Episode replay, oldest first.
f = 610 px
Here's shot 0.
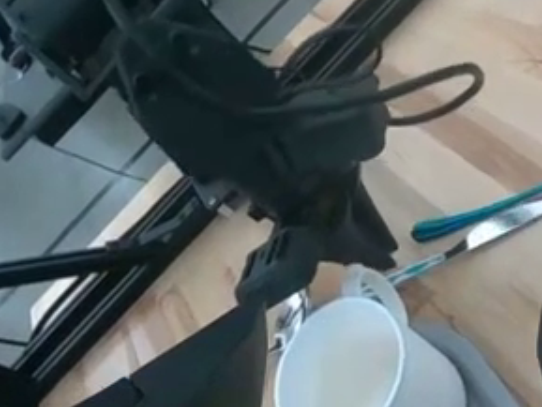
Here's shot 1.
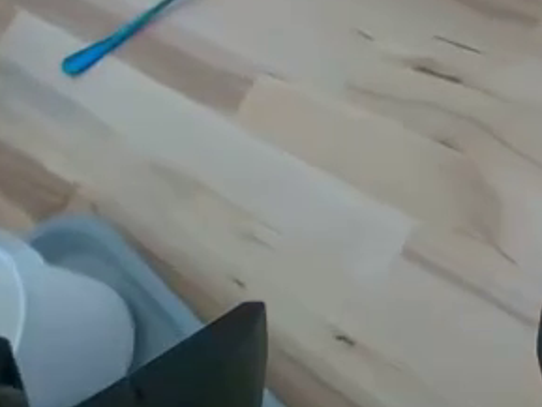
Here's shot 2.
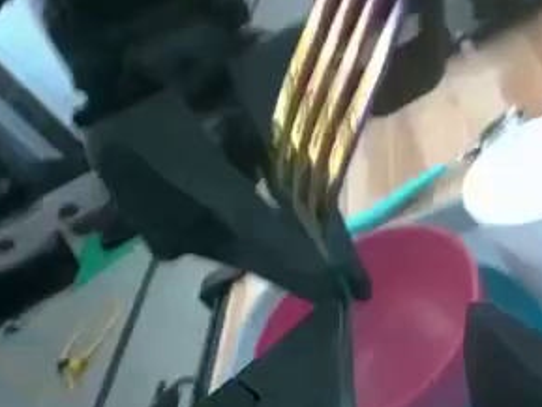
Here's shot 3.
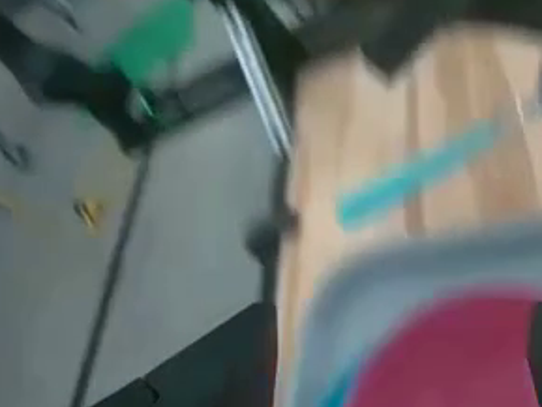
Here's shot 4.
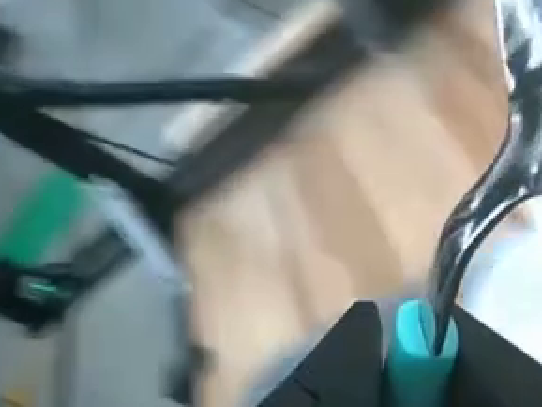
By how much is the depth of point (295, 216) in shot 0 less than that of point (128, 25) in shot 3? 326.1 centimeters.
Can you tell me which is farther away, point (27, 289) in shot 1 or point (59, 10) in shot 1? Point (59, 10) in shot 1.
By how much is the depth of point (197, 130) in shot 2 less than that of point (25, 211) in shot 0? 337.1 centimeters.
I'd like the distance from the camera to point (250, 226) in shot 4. Approximately 65.6 centimeters.
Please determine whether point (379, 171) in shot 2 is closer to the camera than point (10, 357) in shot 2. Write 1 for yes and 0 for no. 1
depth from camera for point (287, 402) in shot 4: Approximately 6.8 centimeters.
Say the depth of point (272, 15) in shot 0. Approximately 290.7 centimeters.
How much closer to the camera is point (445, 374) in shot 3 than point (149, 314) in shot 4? 37.6 centimeters.
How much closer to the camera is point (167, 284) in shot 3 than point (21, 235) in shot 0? 124.6 centimeters.
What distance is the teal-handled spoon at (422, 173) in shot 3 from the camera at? Approximately 49.6 centimeters.
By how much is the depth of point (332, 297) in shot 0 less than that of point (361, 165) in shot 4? 9.0 centimeters.
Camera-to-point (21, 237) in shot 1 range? Approximately 45.9 centimeters.
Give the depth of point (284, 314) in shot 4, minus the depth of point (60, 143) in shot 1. 8.4 centimeters.
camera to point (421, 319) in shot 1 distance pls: Approximately 30.0 centimeters.
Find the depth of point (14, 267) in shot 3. Approximately 297.2 centimeters.
